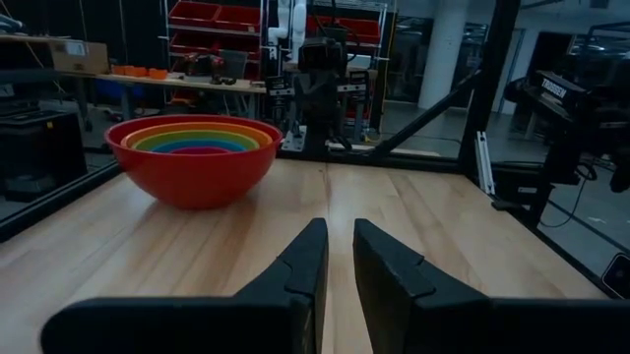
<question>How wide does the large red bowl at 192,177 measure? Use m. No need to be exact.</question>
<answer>0.21 meters</answer>
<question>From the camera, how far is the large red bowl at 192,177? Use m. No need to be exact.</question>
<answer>0.41 meters</answer>
